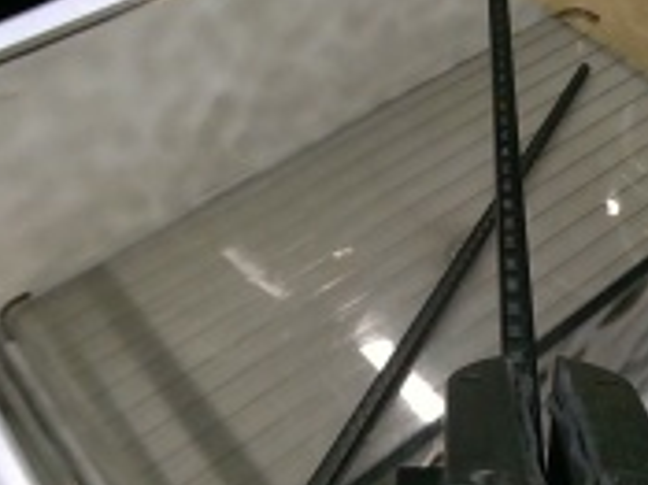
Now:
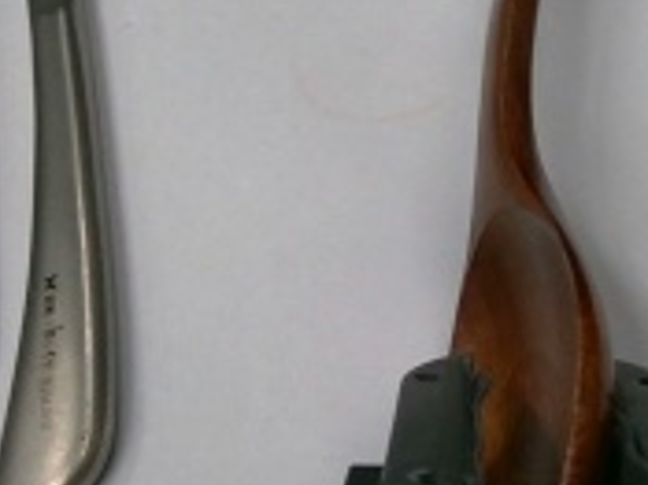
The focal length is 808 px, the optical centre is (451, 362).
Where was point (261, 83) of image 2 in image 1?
out of view
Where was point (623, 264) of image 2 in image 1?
out of view
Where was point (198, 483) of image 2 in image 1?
out of view
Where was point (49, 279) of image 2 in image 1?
out of view
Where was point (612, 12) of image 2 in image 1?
out of view
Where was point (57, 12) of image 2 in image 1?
out of view
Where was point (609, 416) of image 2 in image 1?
on the gripper
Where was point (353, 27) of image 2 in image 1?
out of view
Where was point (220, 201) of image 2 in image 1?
out of view
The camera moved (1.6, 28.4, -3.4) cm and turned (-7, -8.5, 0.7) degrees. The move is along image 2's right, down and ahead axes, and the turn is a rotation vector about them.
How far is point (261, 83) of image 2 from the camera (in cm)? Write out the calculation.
Match in image 1: out of view, so can't triangulate
Depth ≈ 15.7 cm
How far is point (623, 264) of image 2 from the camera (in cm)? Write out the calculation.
Match in image 1: out of view, so can't triangulate
Depth ≈ 12.6 cm
